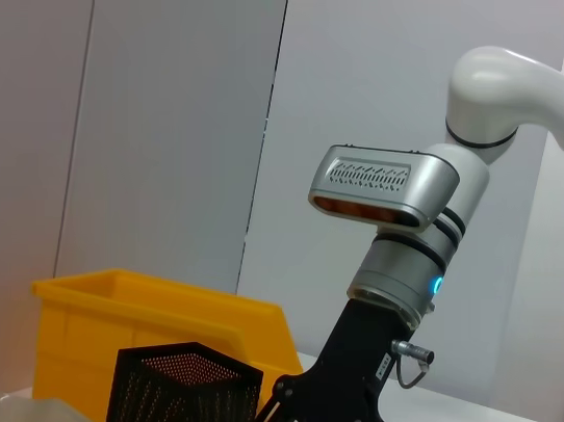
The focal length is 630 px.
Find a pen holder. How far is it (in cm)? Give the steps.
Location: (179, 416)
Endpoints: (106, 420), (253, 420)
Size in the image = 253 − 106 = 147 px
Actual size ≈ 9.6 cm
Distance from the camera = focal length × actual size ÷ size in the image = 630 × 9.6 ÷ 147 = 41.1 cm
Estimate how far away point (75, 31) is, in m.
0.582
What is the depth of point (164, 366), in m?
0.455
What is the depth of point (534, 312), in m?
2.646
